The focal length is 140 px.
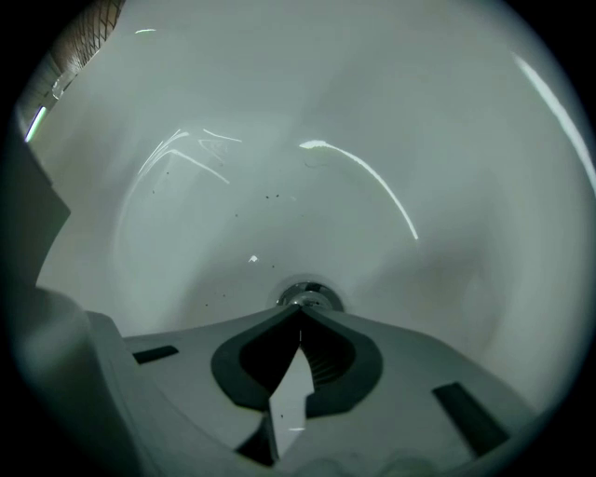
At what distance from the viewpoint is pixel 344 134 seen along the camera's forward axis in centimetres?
11.8

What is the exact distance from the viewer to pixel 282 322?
81 millimetres

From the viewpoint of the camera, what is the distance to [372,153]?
0.113 metres

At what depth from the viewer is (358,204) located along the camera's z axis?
120mm

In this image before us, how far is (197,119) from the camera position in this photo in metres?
0.183

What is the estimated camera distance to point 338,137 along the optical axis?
0.121 m

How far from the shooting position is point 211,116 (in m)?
0.178

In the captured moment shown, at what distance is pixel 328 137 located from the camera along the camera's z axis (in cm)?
12.5

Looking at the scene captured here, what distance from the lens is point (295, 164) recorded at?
14.1 cm
